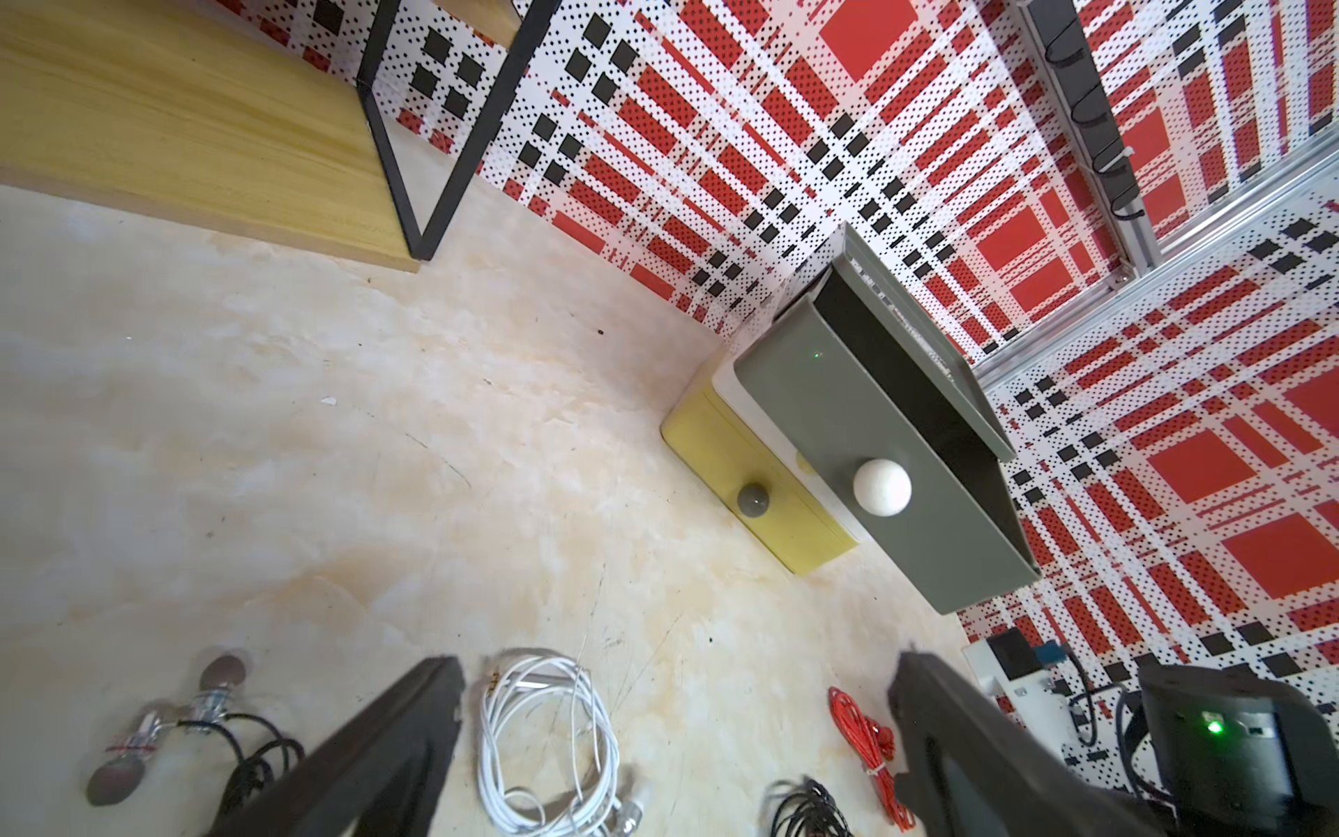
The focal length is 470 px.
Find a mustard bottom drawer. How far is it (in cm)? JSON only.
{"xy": [797, 529], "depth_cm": 43.7}
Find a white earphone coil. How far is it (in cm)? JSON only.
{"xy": [551, 733], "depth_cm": 24.4}
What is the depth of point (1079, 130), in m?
0.507
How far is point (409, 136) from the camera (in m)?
0.444
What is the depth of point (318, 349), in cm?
27.2
